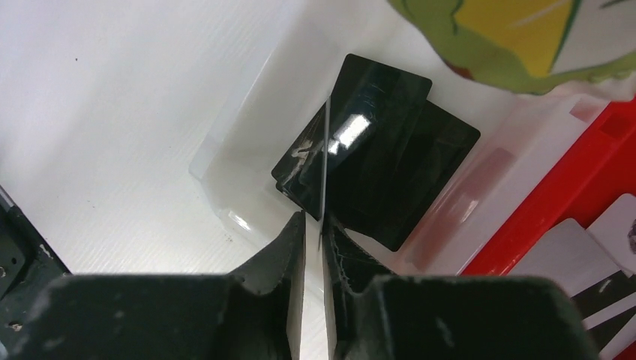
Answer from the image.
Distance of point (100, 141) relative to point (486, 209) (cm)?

about 28.3cm

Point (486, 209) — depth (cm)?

about 11.7cm

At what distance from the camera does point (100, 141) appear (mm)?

about 263mm

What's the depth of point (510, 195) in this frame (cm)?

about 11.3cm

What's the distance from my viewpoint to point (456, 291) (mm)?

about 33mm

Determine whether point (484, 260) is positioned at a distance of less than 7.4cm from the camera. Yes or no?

no

